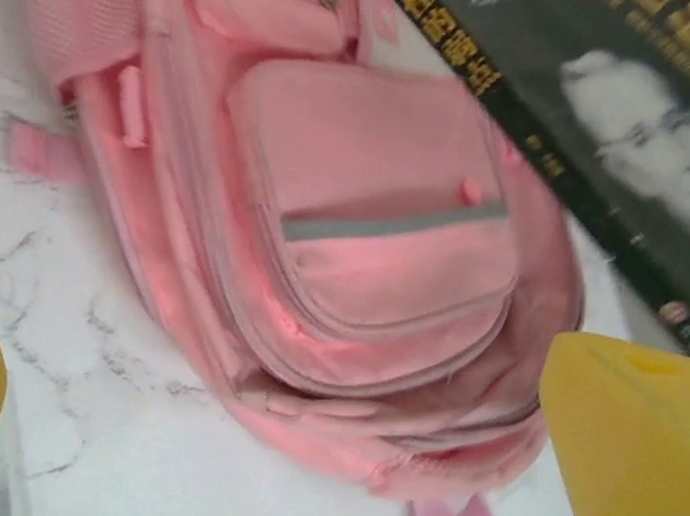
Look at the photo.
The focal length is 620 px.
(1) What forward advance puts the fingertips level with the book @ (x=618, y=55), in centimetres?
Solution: 14.8 centimetres.
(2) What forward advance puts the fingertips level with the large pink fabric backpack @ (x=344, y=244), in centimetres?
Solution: 17.2 centimetres.
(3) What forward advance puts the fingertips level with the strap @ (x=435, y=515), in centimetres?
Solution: 15.1 centimetres.
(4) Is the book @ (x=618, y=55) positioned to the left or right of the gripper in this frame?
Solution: Right.
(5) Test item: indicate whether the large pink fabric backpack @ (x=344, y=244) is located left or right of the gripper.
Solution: Right.
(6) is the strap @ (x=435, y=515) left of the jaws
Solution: Nope.
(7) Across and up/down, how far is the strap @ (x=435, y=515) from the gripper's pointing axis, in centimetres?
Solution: Right 9.7 centimetres, down 28.5 centimetres.
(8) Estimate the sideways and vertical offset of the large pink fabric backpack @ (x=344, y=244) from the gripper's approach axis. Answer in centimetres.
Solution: Right 3.3 centimetres, down 10.2 centimetres.
